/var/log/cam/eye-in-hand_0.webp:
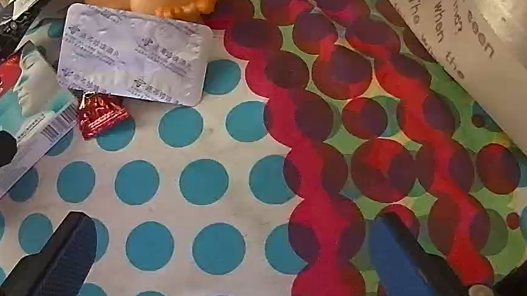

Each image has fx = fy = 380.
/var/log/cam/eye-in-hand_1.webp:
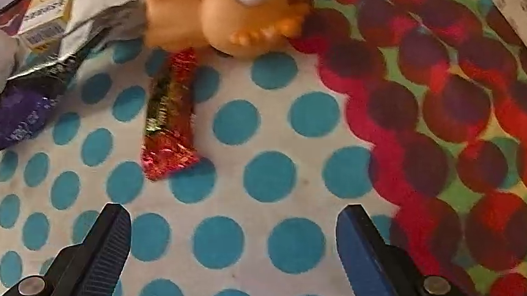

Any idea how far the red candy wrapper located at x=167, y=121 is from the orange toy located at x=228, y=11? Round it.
6 cm
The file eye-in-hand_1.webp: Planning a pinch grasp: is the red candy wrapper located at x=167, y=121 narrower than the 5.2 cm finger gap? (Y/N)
Y
